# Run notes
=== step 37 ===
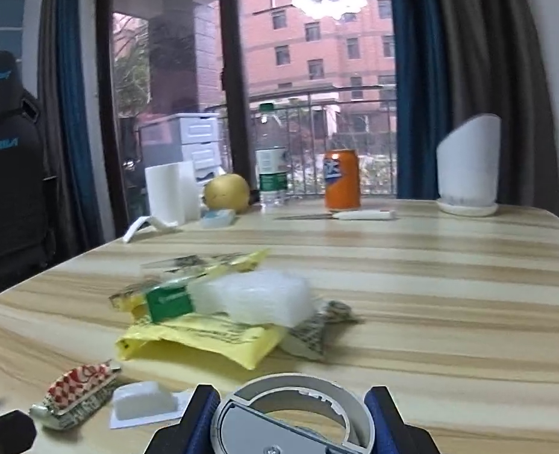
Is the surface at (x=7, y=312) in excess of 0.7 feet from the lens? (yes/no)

Yes

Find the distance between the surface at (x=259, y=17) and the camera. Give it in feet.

5.5

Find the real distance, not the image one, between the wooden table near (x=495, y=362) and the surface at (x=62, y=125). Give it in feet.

7.7

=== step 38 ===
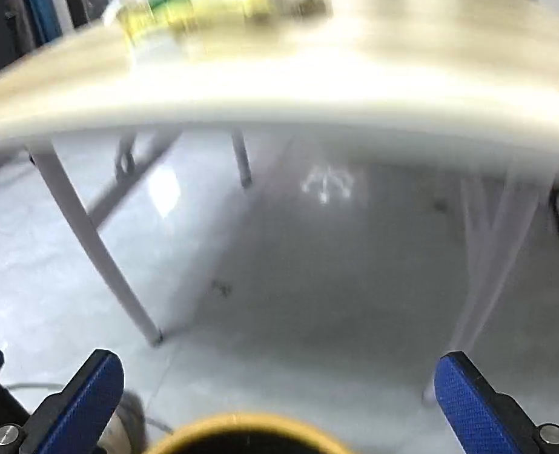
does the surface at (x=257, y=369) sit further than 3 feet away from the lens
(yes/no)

No

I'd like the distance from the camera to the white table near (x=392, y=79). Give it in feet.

0.4

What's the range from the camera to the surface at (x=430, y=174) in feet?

3.0

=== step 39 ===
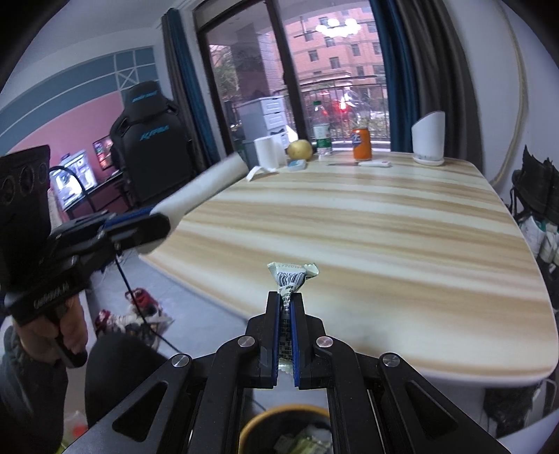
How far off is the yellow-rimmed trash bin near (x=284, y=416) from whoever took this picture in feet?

1.1

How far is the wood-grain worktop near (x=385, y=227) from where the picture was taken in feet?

1.1

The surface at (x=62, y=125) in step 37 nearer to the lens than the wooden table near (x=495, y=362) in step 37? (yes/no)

No

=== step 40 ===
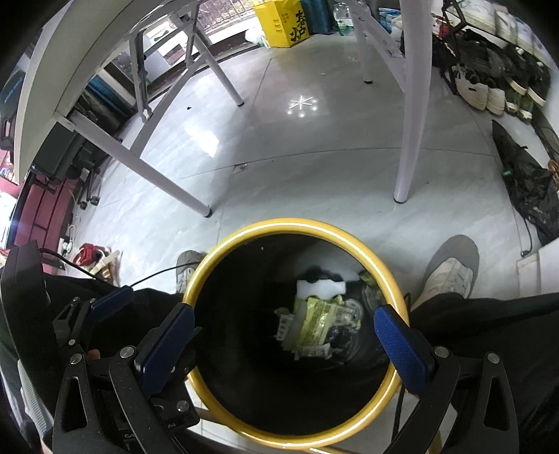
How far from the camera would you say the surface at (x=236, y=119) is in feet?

2.2

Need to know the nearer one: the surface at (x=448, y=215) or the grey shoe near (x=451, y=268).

grey shoe near (x=451, y=268)

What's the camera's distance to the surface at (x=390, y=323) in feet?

0.3

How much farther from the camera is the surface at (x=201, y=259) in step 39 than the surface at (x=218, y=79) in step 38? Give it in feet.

0.6

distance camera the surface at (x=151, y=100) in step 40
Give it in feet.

4.4

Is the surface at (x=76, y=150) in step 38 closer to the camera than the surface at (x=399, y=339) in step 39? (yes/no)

No

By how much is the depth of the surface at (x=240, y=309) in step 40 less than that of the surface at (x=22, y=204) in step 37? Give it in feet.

3.0

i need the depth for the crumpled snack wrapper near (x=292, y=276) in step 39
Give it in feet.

0.4

